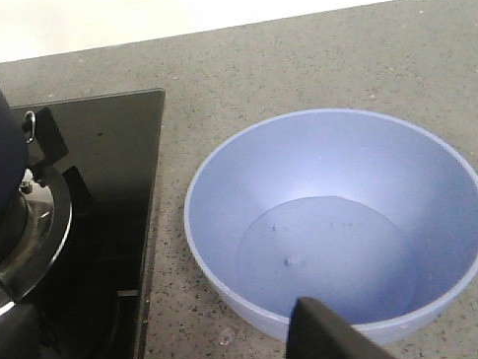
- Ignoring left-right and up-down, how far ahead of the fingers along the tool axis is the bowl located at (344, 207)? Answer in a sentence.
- The approach-axis offset between the TCP and the bowl located at (344, 207) is 20.8 cm.
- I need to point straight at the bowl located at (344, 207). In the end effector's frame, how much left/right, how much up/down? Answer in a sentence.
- To center the bowl located at (344, 207) on the tool axis, the gripper moves 12.3 cm right and 4.7 cm down.
